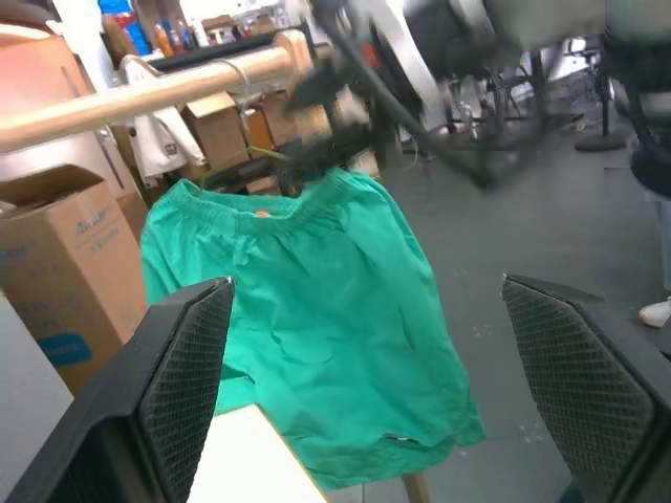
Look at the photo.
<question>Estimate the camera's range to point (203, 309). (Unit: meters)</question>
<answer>It's roughly 0.085m from the lens.</answer>
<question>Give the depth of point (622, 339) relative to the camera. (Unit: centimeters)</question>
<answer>6.8cm.</answer>
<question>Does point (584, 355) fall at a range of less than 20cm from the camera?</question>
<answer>yes</answer>
